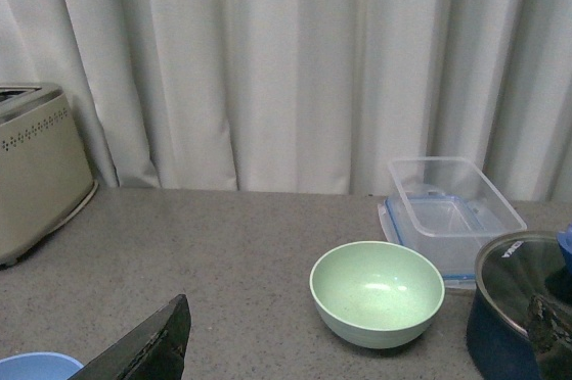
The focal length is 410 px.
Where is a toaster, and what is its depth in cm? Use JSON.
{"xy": [42, 183], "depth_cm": 57.2}
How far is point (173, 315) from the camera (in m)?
0.090
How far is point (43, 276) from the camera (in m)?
0.524
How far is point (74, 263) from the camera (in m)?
0.547
